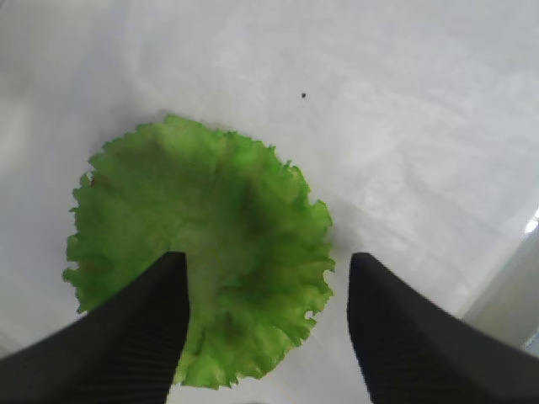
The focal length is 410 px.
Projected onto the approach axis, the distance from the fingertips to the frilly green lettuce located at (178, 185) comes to 5.8 cm.
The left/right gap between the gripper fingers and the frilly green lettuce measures 3.9 cm to the left.
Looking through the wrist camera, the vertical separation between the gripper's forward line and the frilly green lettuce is 0.6 cm up.
